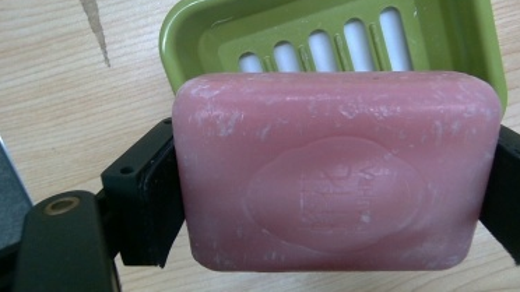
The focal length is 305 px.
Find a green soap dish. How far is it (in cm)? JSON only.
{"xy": [445, 13], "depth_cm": 13.4}
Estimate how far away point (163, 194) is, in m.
0.074
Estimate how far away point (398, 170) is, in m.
0.072
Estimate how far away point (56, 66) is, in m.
0.156
